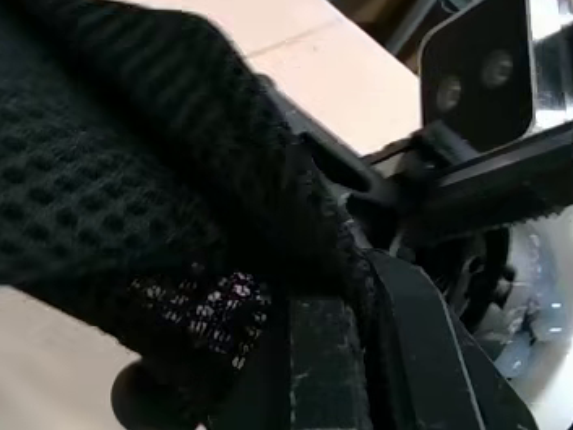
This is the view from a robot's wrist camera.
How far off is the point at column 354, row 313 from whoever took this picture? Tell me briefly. The point at column 354, row 313 has a depth from the camera of 7.6 centimeters.
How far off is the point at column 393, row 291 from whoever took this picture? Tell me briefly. The point at column 393, row 291 has a depth from the camera of 7.8 centimeters.
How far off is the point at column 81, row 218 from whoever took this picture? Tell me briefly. The point at column 81, row 218 has a depth from the camera of 7.6 centimeters.
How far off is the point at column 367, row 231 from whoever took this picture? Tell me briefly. The point at column 367, row 231 has a depth from the camera of 12.8 centimeters.
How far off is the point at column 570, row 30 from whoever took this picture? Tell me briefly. The point at column 570, row 30 has a depth from the camera of 13.4 centimeters.
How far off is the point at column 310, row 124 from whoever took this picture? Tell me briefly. The point at column 310, row 124 has a depth from the camera of 12.4 centimeters.
